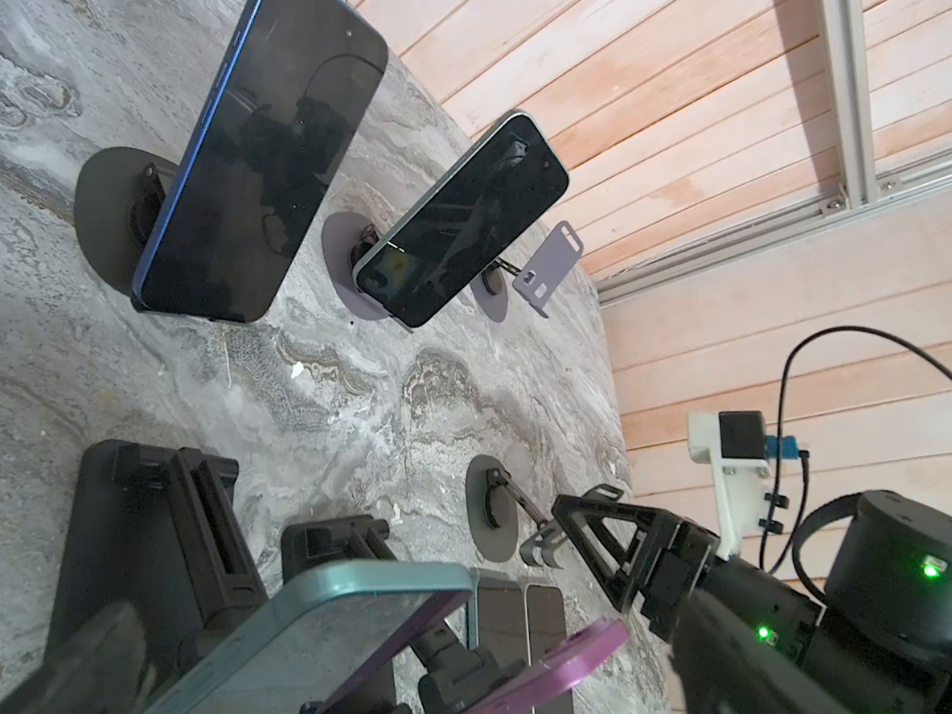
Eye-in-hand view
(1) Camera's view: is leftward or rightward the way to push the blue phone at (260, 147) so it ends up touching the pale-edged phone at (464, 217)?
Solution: rightward
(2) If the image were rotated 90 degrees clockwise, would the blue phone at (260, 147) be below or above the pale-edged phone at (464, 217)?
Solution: above
